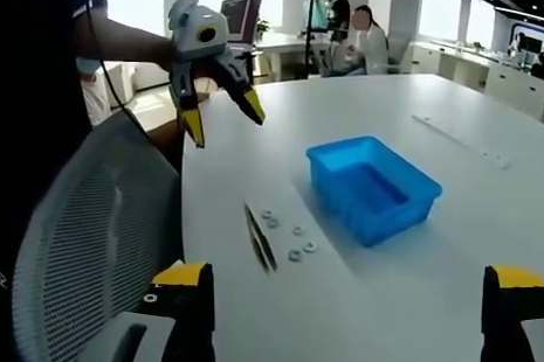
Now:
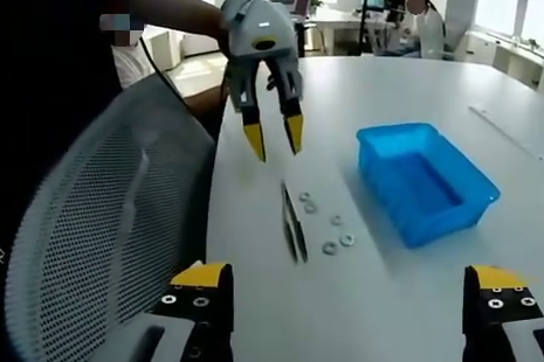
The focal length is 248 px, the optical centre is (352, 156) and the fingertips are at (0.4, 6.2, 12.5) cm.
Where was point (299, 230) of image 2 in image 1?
[265, 243]
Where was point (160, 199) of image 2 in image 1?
[138, 228]
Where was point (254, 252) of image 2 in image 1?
[228, 264]
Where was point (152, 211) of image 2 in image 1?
[133, 240]
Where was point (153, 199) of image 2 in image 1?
[132, 229]
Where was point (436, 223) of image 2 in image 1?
[388, 222]
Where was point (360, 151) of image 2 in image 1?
[311, 168]
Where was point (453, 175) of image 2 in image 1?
[398, 179]
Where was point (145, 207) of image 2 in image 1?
[126, 236]
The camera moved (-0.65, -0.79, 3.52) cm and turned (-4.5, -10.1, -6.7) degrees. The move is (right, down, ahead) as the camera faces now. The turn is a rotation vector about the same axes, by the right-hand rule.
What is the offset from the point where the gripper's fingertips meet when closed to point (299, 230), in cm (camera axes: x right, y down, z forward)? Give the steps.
In image 1: (265, 243)
Lens distortion: too large to triangulate
Depth by eye ≈ 25.2 cm
Right of the camera ≈ -5.6 cm
Down from the camera ≈ 7.8 cm
Offset = (right, down, depth) - fingertips = (-5.6, 7.8, 25.2) - (0.4, 6.2, 12.5) = (-6.0, 1.6, 12.7) cm
Between the fingers? no
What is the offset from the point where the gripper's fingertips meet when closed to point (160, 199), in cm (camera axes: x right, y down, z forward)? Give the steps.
In image 1: (138, 228)
Lens distortion: too large to triangulate
Depth by eye ≈ 21.9 cm
Right of the camera ≈ -21.9 cm
Down from the camera ≈ 4.9 cm
Offset = (right, down, depth) - fingertips = (-21.9, 4.9, 21.9) - (0.4, 6.2, 12.5) = (-22.3, -1.3, 9.4) cm
Between the fingers? no
